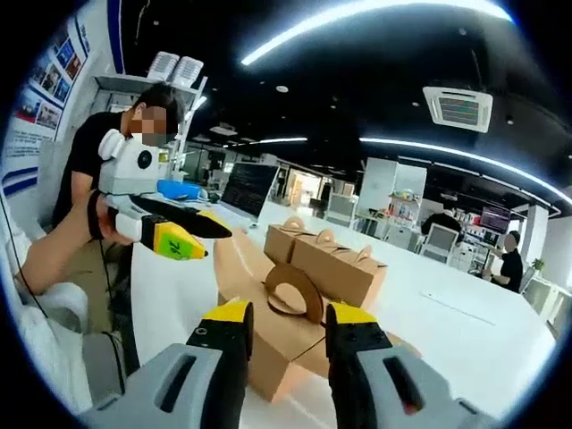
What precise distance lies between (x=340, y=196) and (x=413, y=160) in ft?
10.53

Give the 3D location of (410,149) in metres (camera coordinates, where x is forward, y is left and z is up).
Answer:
(3.770, -3.014, 1.644)

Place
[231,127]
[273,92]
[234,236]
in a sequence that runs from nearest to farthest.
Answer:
[234,236]
[273,92]
[231,127]

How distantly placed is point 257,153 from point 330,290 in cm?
553.0

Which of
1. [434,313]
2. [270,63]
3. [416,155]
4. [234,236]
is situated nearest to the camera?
[234,236]

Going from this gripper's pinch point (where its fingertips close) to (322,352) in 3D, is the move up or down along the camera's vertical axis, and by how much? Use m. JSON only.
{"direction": "down", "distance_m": 0.044}

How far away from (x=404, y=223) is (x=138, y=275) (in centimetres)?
371.4

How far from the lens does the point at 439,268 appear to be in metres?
0.67

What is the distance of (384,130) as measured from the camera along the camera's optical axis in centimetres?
325.0

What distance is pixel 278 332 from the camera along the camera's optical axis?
4.83 inches

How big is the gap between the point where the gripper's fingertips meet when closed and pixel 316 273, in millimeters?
257

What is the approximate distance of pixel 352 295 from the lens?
307mm

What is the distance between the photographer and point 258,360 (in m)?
0.12

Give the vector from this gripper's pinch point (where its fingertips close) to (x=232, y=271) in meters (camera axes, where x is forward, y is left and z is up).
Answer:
(0.062, 0.072, -0.004)

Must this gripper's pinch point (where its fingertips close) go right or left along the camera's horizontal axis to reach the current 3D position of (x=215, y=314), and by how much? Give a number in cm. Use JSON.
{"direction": "left", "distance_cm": 5.1}

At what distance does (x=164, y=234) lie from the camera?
12.7 cm

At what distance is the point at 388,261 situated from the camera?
0.66 meters

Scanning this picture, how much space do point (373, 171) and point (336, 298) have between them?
5388 mm

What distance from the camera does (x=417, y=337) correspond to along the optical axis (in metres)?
0.22

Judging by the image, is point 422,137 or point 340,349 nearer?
point 340,349

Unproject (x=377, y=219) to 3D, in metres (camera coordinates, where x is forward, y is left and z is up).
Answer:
(3.181, -1.612, -0.066)

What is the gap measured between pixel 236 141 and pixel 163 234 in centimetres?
589.4

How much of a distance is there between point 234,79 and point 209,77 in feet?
1.69

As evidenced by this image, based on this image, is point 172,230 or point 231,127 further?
point 231,127

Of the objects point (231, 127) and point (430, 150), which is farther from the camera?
point (231, 127)

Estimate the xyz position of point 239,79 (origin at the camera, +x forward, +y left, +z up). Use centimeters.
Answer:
(262.5, 89.6, 244.0)

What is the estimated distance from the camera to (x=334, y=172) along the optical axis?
536.8 cm
